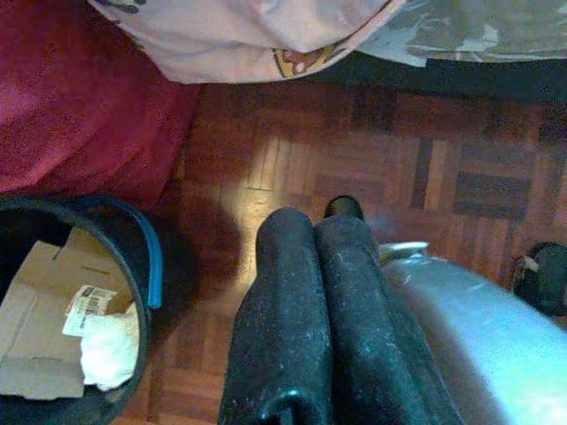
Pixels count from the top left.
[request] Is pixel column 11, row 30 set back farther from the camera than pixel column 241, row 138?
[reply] no
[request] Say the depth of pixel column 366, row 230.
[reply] 8.8 centimeters
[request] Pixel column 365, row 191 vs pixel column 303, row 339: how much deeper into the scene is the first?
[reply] 60.3 centimeters
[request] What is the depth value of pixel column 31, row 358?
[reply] 51.1 centimeters
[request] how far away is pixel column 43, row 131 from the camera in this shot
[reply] 36.2 centimeters
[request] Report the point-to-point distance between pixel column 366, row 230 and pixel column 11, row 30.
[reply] 37.9 centimeters
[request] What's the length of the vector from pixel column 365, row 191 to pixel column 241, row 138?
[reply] 25.1 centimeters
